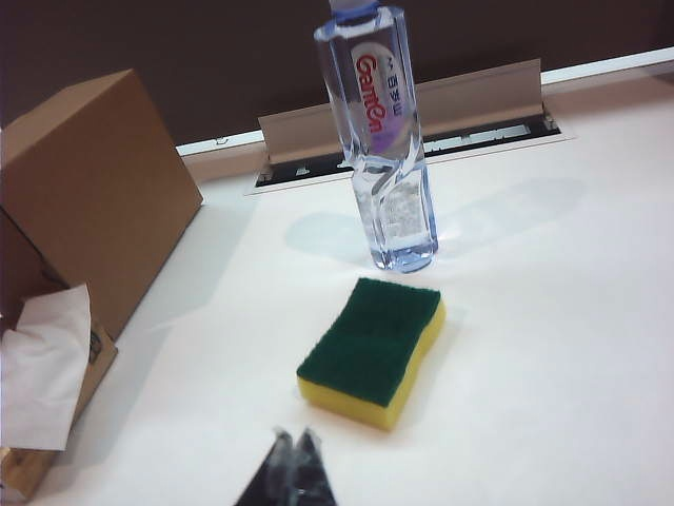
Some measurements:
How wide does the sponge measure?
A) 0.069 meters
B) 0.034 meters
C) 0.289 meters
D) 0.142 meters
A) 0.069 meters
Longest visible extent of the sponge?
A) 0.050 meters
B) 0.154 meters
C) 0.106 meters
D) 0.073 meters
C) 0.106 meters
How far is the Ganten bottle located at (381, 138) located from the sponge located at (371, 351)?
A) 0.246 meters
B) 0.149 meters
B) 0.149 meters
